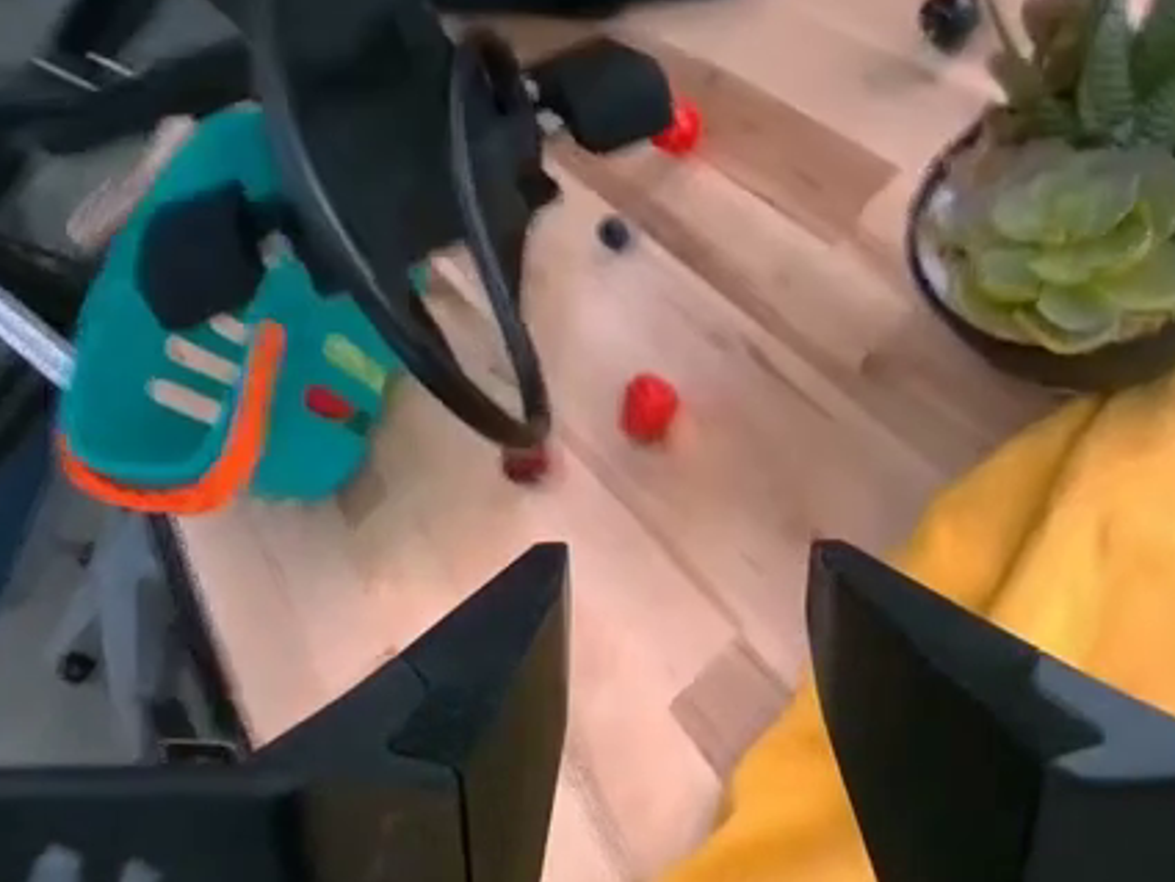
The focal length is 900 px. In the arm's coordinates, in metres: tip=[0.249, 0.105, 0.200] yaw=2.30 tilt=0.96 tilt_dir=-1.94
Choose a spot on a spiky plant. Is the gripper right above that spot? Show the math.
Spiky plant: at (1115, 78)
Spot straight below the gripper: (1033, 745)
Error right in the picture ≈ 0.067 m
Error up in the picture ≈ 0.152 m
Picture right, in the arm's axes = (cos(yaw), sin(yaw)) = (cos(2.30), sin(2.30)) = (-0.666, 0.746)
Picture up, in the arm's axes = (-sin(yaw), cos(yaw)) = (-0.746, -0.666)
Move = error right × picture right + error up × picture up = 0.067 × (-0.666, 0.746) + 0.152 × (-0.746, -0.666) = (-0.158, -0.051) m
Goal = tip + move = (0.249, 0.105) + (-0.158, -0.051) = (0.091, 0.054) m
Distance to move = √((-0.158)² + (-0.051)²) = 0.166 m
Lined up (within 0.02 m)? 0.166 ≥ 0.02, so no
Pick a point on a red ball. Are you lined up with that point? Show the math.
Red ball: at (648, 396)
Spot straight below the gripper: (1033, 745)
Error right in the picture ≈ -0.120 m
Error up in the picture ≈ 0.145 m
Picture right, in the arm's axes = (cos(yaw), sin(yaw)) = (cos(2.30), sin(2.30)) = (-0.666, 0.746)
Picture up, in the arm's axes = (-sin(yaw), cos(yaw)) = (-0.746, -0.666)
Move = error right × picture right + error up × picture up = -0.120 × (-0.666, 0.746) + 0.145 × (-0.746, -0.666) = (-0.028, -0.186) m
Goal = tip + move = (0.249, 0.105) + (-0.028, -0.186) = (0.221, -0.081) m
Distance to move = √((-0.028)² + (-0.186)²) = 0.188 m
Lined up (within 0.02 m)? 0.188 ≥ 0.02, so no
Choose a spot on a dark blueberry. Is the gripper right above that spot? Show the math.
Dark blueberry: at (949, 17)
Spot straight below the gripper: (1033, 745)
Error right in the picture ≈ 0.025 m, after correcting for the viewing angle (in raw pixels, the point is left of the landing spot)
Error up in the picture ≈ 0.283 m
Picture right, in the arm's axes = (cos(yaw), sin(yaw)) = (cos(2.30), sin(2.30)) = (-0.666, 0.746)
Picture up, in the arm's axes = (-sin(yaw), cos(yaw)) = (-0.746, -0.666)
Move = error right × picture right + error up × picture up = 0.025 × (-0.666, 0.746) + 0.283 × (-0.746, -0.666) = (-0.228, -0.170) m
Goal = tip + move = (0.249, 0.105) + (-0.228, -0.170) = (0.021, -0.065) m
Distance to move = √((-0.228)² + (-0.170)²) = 0.284 m
Lined up (within 0.02 m)? 0.284 ≥ 0.02, so no
